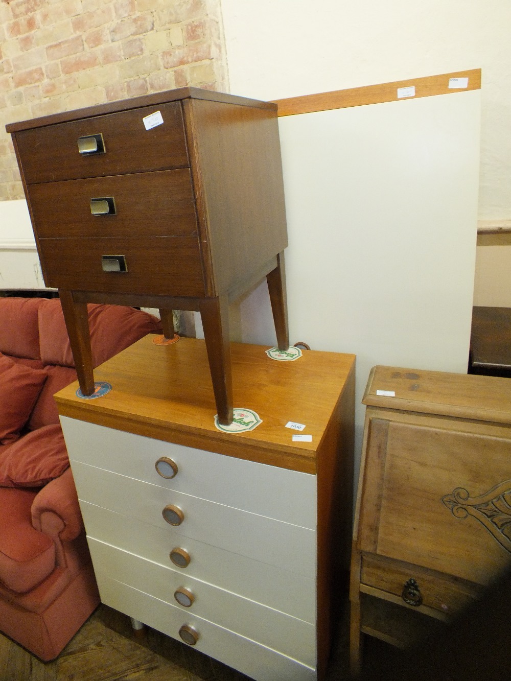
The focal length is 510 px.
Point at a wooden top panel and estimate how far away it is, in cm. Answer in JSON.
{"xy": [190, 399], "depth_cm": 149.1}
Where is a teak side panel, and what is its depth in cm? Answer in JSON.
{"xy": [236, 188], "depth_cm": 127.0}
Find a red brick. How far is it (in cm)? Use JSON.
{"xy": [186, 55], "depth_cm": 178.2}
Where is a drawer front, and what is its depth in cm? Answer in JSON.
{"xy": [198, 472], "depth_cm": 141.1}
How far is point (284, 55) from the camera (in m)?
1.65
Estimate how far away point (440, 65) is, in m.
1.48
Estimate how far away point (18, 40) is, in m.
2.17
